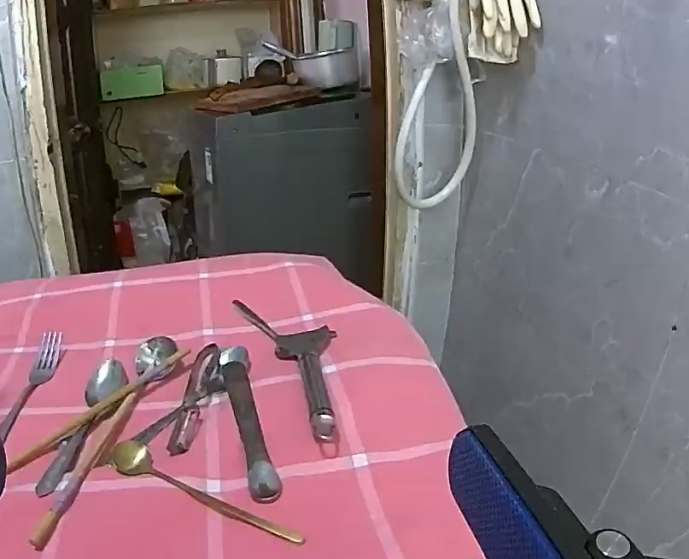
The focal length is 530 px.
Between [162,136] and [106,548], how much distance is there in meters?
2.024

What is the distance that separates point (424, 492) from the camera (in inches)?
13.08

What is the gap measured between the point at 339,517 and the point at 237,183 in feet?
3.749

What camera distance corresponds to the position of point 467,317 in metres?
1.145

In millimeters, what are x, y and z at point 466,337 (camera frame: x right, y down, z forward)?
(277, 127, 1155)

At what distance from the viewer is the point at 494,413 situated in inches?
41.42

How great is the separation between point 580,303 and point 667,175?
10.35 inches

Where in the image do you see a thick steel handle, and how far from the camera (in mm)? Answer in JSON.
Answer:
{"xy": [249, 422], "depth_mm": 383}

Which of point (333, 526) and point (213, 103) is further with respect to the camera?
point (213, 103)

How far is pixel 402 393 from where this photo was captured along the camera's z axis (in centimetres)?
42.3

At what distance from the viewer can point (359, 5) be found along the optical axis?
60.26 inches

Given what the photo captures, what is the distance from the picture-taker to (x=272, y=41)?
2.001m

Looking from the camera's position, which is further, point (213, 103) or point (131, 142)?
point (131, 142)

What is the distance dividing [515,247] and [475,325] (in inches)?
9.17

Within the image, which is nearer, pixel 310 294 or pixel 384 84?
pixel 310 294

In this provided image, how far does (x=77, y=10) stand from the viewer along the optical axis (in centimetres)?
141.8

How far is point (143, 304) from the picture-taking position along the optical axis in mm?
555

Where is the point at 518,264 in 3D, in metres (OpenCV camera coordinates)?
(0.325, -0.026, 0.938)
